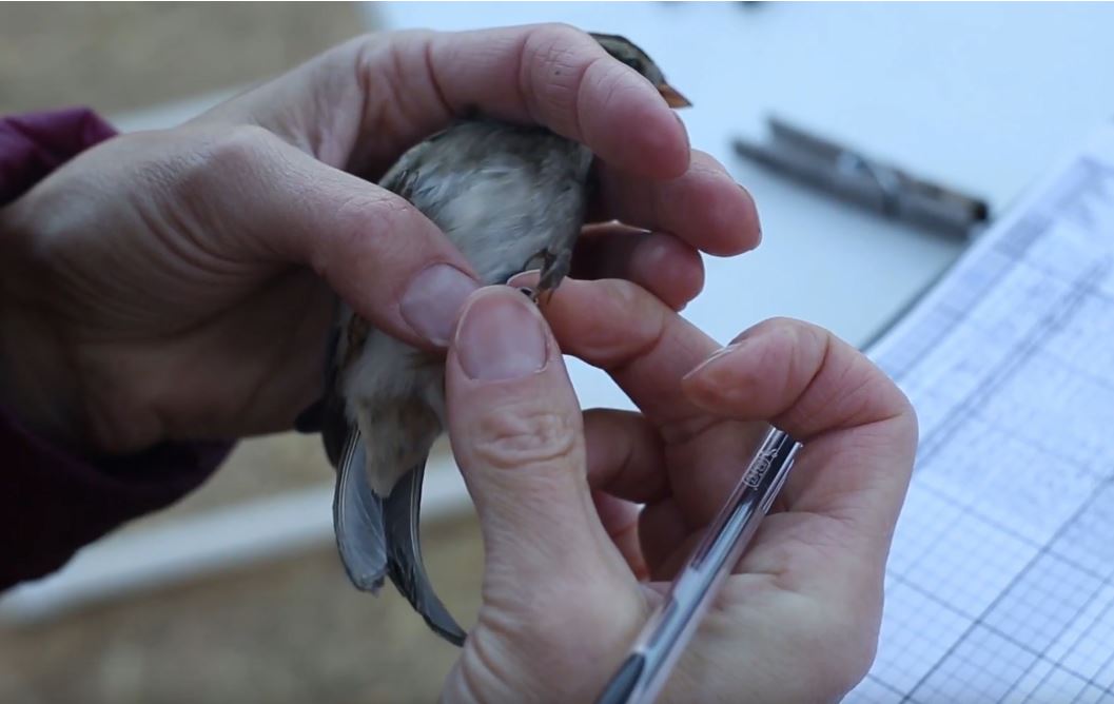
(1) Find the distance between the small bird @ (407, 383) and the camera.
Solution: about 17.6 inches
